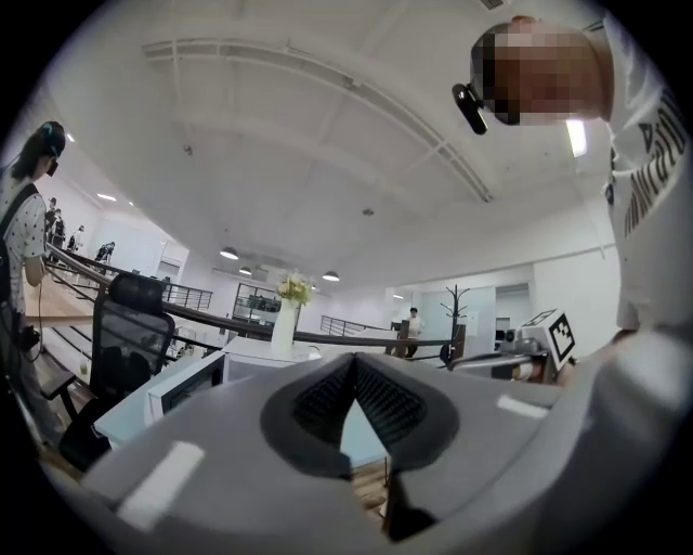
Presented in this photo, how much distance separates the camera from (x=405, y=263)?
355.3cm

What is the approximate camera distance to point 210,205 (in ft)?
10.277

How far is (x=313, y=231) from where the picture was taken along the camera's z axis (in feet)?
13.841

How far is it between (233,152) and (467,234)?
4.386 m

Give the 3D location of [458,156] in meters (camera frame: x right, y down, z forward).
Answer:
(1.445, -1.582, 1.653)

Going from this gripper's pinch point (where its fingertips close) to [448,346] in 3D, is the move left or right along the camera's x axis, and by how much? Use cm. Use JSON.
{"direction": "right", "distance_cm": 115.5}

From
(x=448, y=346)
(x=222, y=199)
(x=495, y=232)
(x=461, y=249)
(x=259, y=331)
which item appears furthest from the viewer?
(x=222, y=199)

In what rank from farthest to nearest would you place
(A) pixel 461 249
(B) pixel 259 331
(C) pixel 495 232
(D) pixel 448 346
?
(A) pixel 461 249 > (C) pixel 495 232 > (D) pixel 448 346 > (B) pixel 259 331

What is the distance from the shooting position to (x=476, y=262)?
2.350 metres

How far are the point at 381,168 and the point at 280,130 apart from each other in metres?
1.643

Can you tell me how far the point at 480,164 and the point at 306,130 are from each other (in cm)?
248.2

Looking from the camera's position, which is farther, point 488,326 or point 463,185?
point 488,326

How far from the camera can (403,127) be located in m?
1.498

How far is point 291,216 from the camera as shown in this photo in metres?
3.720

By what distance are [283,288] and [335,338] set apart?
84.9 centimetres

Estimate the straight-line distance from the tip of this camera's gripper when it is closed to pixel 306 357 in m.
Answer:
0.645

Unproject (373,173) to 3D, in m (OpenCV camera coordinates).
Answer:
(0.381, -1.689, 2.456)

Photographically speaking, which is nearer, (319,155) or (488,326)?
(319,155)

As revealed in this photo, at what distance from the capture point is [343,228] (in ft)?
13.113

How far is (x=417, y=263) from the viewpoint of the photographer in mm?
3309

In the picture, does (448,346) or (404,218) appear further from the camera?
(404,218)

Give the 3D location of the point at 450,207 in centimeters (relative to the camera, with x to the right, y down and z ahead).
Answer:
(204.3, -137.1, 286.7)

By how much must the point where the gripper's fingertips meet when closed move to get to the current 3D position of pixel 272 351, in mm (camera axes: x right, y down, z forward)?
(-340, 275, 512)

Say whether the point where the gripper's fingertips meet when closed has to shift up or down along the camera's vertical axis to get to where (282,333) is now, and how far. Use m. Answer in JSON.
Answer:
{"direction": "down", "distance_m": 0.201}

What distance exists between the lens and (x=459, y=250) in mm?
2631

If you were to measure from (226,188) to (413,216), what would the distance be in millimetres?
4103

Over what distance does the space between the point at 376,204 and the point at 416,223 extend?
3.540ft
